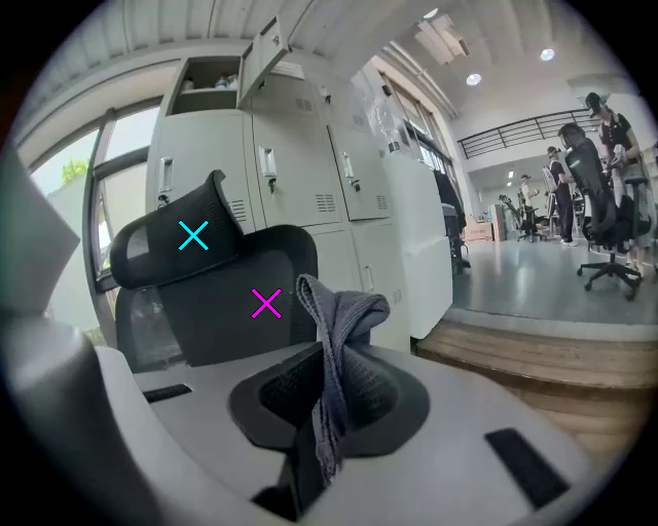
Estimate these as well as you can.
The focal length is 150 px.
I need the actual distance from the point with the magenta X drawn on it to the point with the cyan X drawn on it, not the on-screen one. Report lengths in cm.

16.9

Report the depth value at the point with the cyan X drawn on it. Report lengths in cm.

20.4

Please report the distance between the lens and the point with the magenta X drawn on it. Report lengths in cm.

21.1

